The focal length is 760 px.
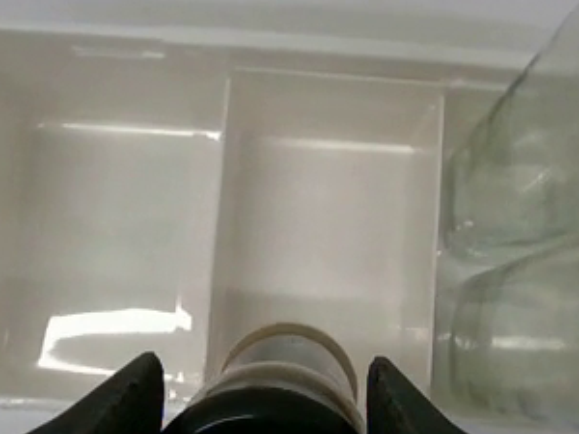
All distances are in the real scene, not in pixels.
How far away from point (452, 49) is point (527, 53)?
1.47 inches

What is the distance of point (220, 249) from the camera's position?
13.99 inches

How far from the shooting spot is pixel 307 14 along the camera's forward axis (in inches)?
15.30

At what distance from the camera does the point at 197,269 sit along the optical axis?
14.19 inches

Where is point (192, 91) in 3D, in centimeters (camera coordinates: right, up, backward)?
(-4.2, 5.3, -32.9)

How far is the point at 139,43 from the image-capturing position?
294 millimetres

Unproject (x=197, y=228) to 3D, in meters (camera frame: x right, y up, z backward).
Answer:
(-0.044, -0.006, -0.364)

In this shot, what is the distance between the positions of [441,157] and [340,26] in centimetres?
11.3

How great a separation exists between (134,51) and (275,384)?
0.210 meters

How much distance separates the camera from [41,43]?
0.296 m

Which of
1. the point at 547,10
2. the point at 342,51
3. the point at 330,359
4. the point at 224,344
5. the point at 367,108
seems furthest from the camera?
the point at 547,10

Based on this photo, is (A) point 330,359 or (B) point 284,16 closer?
(A) point 330,359

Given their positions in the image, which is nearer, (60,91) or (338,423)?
(338,423)

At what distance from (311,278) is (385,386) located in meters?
0.234

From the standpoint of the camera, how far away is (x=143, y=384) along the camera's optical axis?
128 millimetres

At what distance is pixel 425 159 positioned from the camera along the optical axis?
1.189ft

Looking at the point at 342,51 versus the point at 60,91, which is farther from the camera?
the point at 60,91

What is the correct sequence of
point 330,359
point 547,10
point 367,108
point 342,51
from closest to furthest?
point 330,359 < point 342,51 < point 367,108 < point 547,10

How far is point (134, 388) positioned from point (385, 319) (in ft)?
0.799

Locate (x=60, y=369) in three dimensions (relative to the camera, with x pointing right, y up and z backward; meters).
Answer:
(-0.107, -0.072, -0.351)

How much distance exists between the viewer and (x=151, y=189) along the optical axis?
0.368m

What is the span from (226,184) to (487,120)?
0.121m

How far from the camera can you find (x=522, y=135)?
297 mm
